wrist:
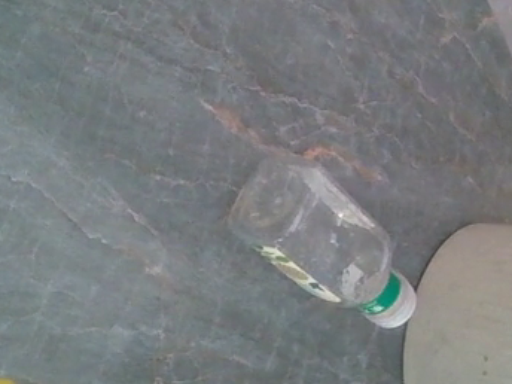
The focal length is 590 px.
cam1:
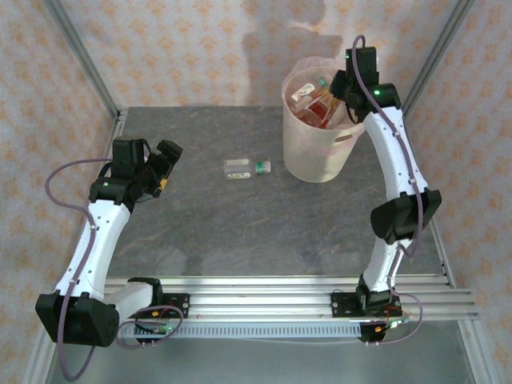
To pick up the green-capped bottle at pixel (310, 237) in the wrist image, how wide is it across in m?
0.064 metres.
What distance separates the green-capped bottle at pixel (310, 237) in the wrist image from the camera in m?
0.343 metres.
